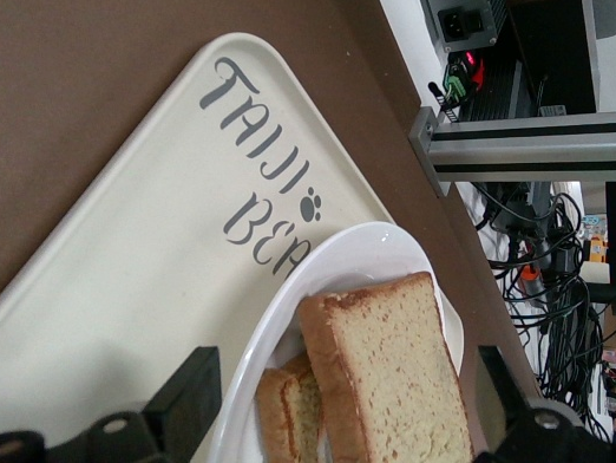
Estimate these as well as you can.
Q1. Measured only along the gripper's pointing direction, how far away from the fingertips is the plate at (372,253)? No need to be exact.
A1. About 10 centimeters

